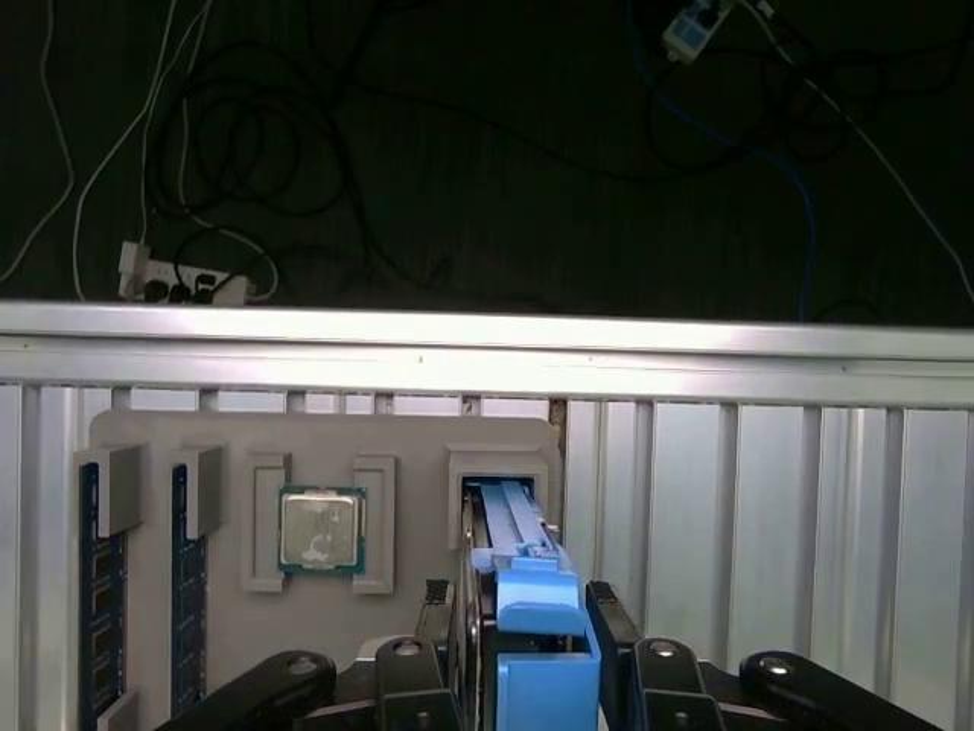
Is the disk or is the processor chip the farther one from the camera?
The processor chip.
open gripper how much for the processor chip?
3.6 cm.
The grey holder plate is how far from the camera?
26.2 cm.
